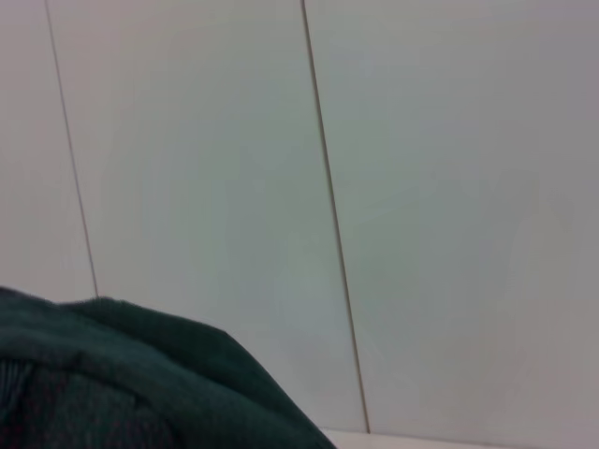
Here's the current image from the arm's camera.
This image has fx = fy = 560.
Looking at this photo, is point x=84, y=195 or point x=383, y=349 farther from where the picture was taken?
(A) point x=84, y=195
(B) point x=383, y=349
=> A
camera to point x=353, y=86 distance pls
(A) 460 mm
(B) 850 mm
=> A
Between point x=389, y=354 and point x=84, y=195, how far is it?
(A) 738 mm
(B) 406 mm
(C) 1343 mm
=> B
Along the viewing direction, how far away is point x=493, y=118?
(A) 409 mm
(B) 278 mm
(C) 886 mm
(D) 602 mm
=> A
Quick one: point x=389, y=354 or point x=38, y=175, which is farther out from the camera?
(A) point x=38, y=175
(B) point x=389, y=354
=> A
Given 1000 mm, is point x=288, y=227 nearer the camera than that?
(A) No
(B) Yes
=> B
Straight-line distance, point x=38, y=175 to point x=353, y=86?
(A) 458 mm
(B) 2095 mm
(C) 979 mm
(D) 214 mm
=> A
